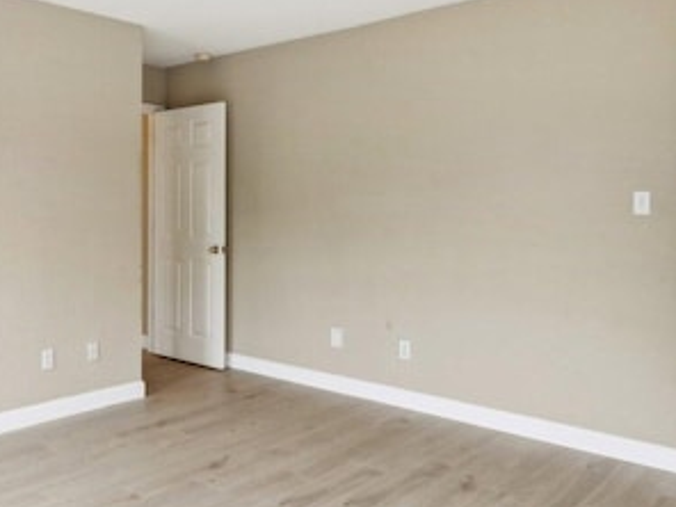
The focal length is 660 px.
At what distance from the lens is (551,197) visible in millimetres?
3782

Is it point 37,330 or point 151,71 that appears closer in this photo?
point 37,330

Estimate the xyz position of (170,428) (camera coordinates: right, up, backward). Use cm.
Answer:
(-98, -100, -373)

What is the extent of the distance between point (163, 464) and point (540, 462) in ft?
6.15

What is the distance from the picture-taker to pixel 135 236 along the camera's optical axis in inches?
167

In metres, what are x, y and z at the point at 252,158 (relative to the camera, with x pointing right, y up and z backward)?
(-0.69, 0.74, -5.07)

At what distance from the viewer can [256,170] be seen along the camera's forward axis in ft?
16.6

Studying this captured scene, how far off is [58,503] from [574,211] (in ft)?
9.60

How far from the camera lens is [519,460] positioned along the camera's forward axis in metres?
3.55

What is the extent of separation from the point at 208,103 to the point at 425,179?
1984 millimetres

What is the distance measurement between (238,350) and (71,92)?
94.0 inches

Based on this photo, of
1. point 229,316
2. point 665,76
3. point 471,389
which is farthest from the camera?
point 229,316

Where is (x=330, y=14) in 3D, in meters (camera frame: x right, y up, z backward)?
(-0.07, 1.52, -4.15)

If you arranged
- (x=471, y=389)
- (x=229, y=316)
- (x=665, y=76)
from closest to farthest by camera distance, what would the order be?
1. (x=665, y=76)
2. (x=471, y=389)
3. (x=229, y=316)

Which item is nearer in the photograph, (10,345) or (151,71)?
(10,345)

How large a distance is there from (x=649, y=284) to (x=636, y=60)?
111cm

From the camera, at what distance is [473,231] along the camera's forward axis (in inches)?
160

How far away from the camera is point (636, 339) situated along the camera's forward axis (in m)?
3.57

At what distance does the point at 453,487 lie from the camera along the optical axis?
10.4 ft

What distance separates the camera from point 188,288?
5.23m

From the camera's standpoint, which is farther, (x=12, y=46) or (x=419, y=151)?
(x=419, y=151)

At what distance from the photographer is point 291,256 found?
16.0 feet

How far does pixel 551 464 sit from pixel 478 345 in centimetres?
79
